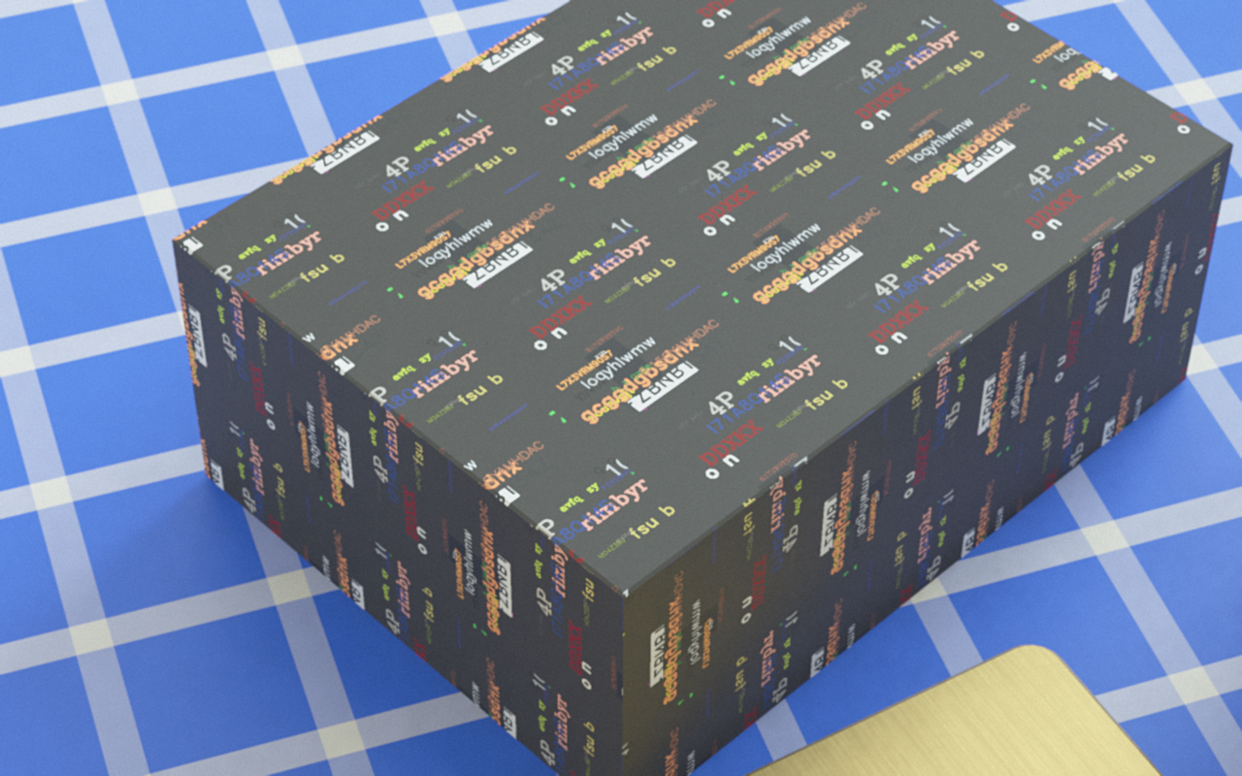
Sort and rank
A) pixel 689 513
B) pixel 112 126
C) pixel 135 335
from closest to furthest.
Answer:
1. pixel 689 513
2. pixel 135 335
3. pixel 112 126

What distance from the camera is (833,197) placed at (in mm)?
775

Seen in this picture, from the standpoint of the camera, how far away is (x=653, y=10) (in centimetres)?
82.9

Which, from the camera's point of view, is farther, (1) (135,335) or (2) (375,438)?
(1) (135,335)

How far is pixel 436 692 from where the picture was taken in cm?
77.7

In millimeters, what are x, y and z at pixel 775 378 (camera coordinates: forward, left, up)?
(729, -38, 2)

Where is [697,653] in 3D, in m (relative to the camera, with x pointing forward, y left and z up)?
(0.724, -0.019, -0.065)

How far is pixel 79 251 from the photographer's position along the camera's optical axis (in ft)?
2.93

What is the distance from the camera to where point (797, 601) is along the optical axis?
74.9 centimetres

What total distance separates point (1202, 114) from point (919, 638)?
238 mm

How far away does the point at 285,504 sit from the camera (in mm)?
798

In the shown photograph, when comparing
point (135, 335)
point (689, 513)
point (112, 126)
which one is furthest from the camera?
point (112, 126)

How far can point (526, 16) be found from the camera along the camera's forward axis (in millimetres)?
972

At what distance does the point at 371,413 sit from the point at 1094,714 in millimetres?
200

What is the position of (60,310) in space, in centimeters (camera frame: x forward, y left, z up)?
(87.6, 16.6, 2.3)

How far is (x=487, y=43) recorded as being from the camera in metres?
0.96

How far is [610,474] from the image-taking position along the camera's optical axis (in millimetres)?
707

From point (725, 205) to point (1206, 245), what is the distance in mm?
141

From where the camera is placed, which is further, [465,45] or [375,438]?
[465,45]

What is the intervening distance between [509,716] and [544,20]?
198 millimetres

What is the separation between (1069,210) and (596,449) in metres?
0.15

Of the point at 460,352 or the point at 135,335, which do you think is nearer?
the point at 460,352

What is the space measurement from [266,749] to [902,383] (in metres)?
0.19
